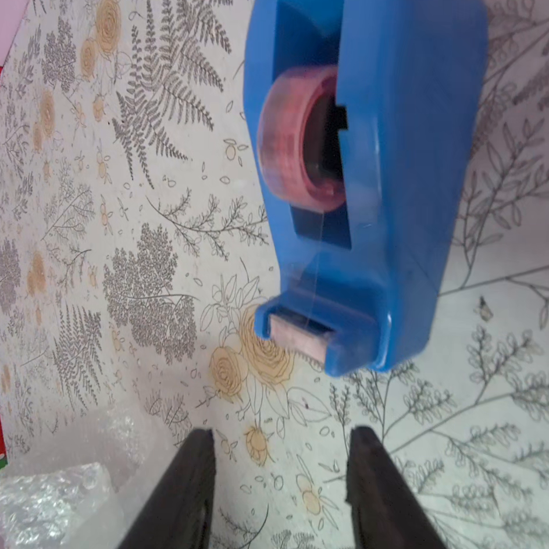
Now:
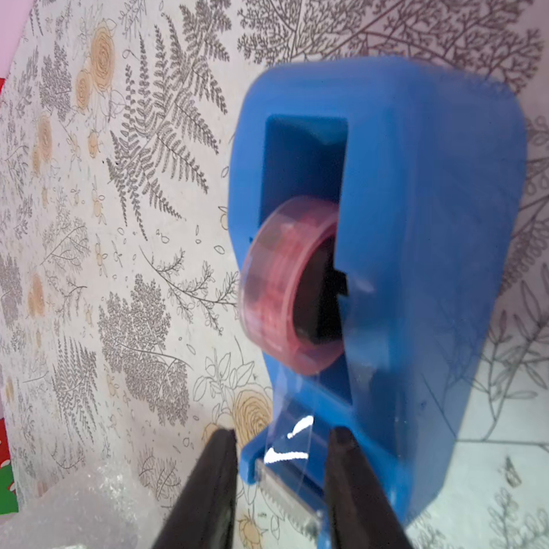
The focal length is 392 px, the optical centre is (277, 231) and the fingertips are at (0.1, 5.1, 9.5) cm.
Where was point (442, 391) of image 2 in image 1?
[425, 256]
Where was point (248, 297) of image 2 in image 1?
[263, 153]
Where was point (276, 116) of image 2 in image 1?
out of view
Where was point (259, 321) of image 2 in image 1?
[273, 169]
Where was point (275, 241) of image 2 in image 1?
[283, 99]
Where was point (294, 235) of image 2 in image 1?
[299, 91]
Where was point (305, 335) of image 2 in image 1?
[311, 176]
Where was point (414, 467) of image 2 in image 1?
[403, 303]
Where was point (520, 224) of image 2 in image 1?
[484, 94]
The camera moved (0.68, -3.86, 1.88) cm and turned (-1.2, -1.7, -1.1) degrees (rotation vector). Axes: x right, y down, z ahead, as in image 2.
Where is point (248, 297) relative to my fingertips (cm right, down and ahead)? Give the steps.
Match in image 1: (263, 153)
Lens distortion: small
Without the rotation = (263, 153) rotated by (1.2, 1.7, 1.1) degrees = (276, 144)
Disparity in y = 144 - 297 = -153 px
Pixels from centre = 144 - 231 = -87 px
Depth = (focal length · move down - pixels from centre · move ahead) / disparity = (392 · (-3.86) - (-87) · 1.88) / (-153) = (-1513.12 - (-163.56)) / (-153) = -1349.56 / (-153) = 8.8 cm
Right of the camera = (x - centre x) · depth / focal length = (248 - 277) · 8.8 / 392 = -0.7 cm
Down from the camera = (y - centre y) · depth / focal length = (297 - 231) · 8.8 / 392 = 1.5 cm
Offset = (right, down, depth) - fingertips = (-0.7, 1.5, 8.8) - (0.1, 5.1, 9.5) = (-0.8, -3.6, -0.7) cm
Is that point where the fingertips would close? no
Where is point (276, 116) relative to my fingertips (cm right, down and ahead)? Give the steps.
Match in image 1: out of view, so can't triangulate
Estimated depth ≈ 8.8 cm
Right of the camera ≈ 0.0 cm
Down from the camera ≈ -2.4 cm
Offset = (right, down, depth) - fingertips = (0.0, -2.4, 8.8) - (0.1, 5.1, 9.5) = (-0.1, -7.5, -0.7) cm
Is that point where the fingertips would close? no
